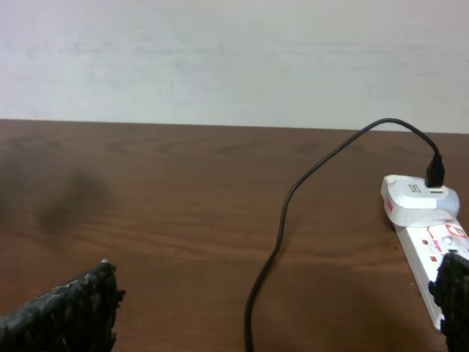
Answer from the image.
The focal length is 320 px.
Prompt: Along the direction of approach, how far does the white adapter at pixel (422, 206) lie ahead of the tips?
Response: 0.203 m

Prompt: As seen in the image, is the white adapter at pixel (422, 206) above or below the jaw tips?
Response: Above

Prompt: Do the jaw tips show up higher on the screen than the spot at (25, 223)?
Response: No

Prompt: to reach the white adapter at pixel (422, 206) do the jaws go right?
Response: Yes

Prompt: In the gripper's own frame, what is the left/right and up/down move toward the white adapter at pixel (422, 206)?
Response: Right by 0.152 m, then down by 0.089 m

